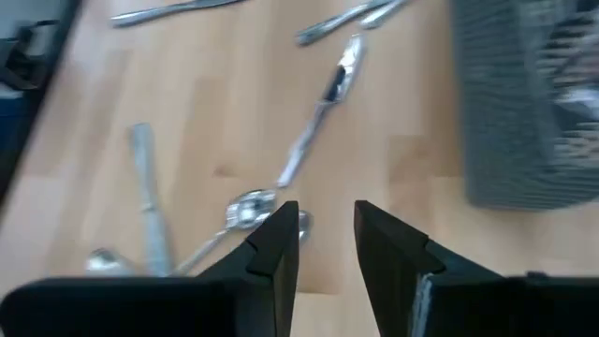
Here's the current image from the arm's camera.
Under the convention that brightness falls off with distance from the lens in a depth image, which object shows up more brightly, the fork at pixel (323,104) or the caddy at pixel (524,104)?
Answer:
the caddy
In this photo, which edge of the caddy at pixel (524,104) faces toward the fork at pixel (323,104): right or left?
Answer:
left
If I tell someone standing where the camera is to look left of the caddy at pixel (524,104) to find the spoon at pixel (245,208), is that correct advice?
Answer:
yes
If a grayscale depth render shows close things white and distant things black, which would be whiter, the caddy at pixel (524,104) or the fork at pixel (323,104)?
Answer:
the caddy
